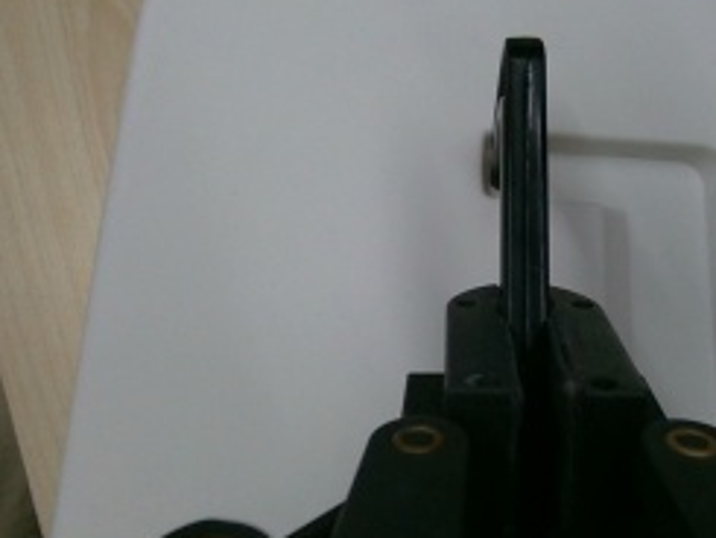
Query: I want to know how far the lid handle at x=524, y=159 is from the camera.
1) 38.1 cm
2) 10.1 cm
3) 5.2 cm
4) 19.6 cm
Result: 2) 10.1 cm
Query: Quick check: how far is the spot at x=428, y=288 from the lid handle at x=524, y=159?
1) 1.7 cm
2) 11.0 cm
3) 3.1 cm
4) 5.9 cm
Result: 4) 5.9 cm
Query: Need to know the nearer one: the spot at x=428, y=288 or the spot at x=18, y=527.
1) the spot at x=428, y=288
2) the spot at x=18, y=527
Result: 1) the spot at x=428, y=288
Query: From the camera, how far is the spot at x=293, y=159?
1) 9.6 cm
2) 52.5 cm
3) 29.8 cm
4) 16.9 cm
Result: 4) 16.9 cm
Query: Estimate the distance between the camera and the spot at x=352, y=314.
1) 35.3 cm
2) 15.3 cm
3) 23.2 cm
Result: 2) 15.3 cm
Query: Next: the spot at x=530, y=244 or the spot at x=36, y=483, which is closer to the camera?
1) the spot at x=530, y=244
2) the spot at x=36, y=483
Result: 1) the spot at x=530, y=244
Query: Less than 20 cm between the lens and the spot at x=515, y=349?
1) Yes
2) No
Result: 1) Yes
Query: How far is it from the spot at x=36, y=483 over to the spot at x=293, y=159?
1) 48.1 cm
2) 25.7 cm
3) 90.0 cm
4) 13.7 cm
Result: 4) 13.7 cm
